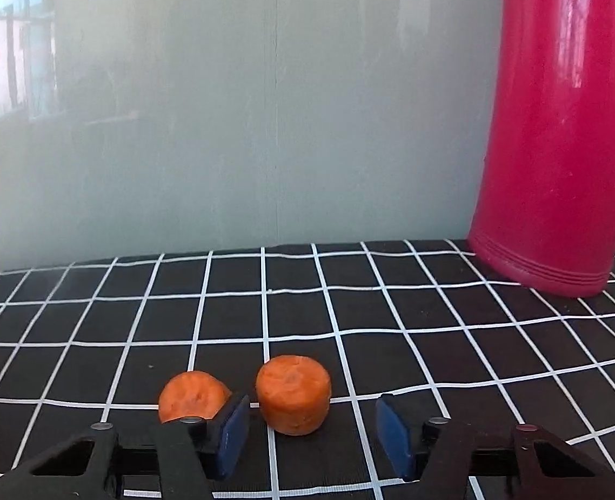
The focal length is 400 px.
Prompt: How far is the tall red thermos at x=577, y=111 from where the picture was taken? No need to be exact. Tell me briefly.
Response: From the viewpoint of this photo, the tall red thermos at x=577, y=111 is 22 centimeters away.

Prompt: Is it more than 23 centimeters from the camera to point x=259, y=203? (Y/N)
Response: Y.

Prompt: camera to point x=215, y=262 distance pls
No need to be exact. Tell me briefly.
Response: The range from the camera to point x=215, y=262 is 29 centimeters.

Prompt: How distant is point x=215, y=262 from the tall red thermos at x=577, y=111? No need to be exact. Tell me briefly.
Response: Measured point to point, the tall red thermos at x=577, y=111 and point x=215, y=262 are 28 centimeters apart.

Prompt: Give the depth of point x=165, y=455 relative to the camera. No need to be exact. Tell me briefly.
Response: The distance from the camera to point x=165, y=455 is 8 centimeters.

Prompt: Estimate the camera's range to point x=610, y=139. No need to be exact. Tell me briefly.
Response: In camera coordinates, point x=610, y=139 has a depth of 22 centimeters.

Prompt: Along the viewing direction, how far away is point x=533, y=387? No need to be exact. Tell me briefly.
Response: The estimated depth of point x=533, y=387 from the camera is 18 centimeters.

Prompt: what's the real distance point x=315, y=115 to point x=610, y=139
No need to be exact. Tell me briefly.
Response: Point x=315, y=115 and point x=610, y=139 are 23 centimeters apart.

